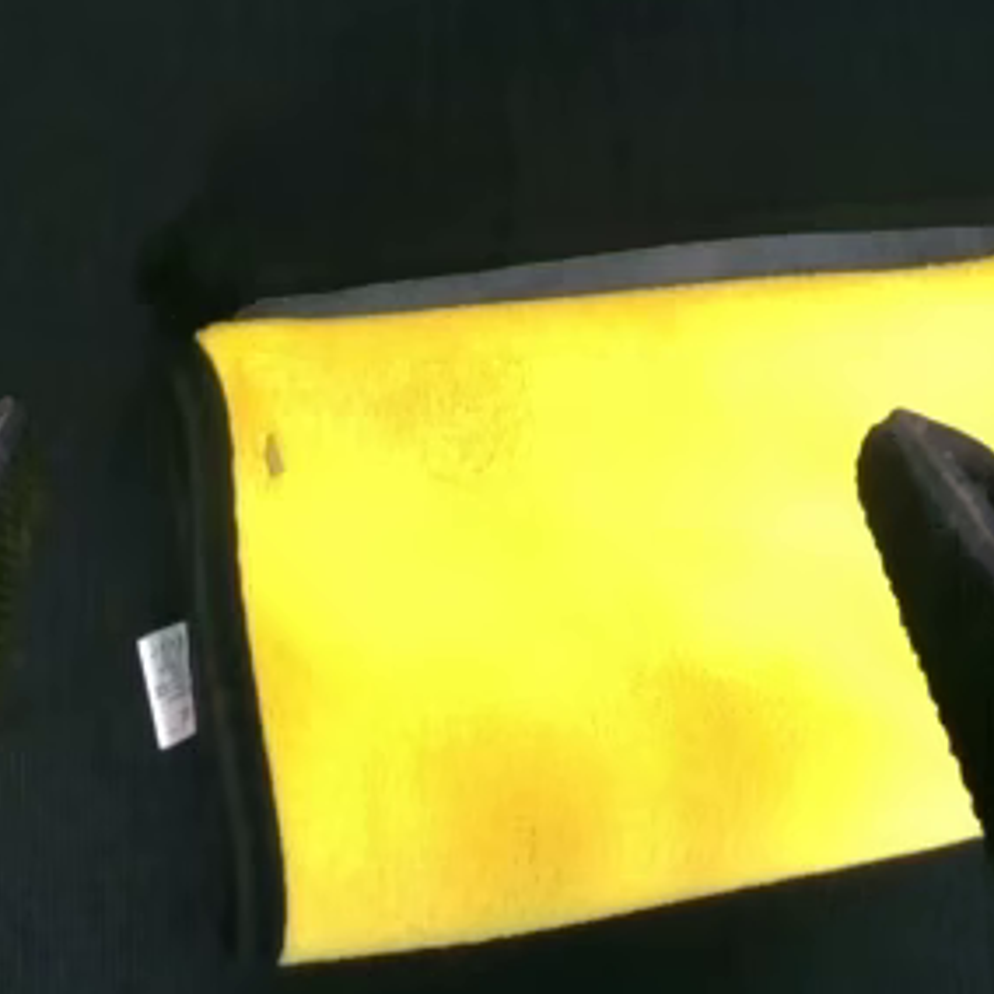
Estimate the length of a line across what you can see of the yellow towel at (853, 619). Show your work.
Real span ≈ 13.2 cm
Edges: (809, 279), (885, 855)
Span in pixels = √((885 − 809)² + (855 − 279)²) = 581 px
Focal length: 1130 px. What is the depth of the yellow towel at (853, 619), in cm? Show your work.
Distance from the camera = focal length × real span / span in pixels = 1130 × 13.2 / 581 = 25.7 cm
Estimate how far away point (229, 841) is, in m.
0.24
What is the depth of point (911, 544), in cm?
11.1
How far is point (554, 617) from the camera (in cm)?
24.9
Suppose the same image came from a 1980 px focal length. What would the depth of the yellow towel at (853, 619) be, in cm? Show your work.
Distance from the camera = focal length × real span / span in pixels = 1980 × 13.2 / 581 = 45.0 cm
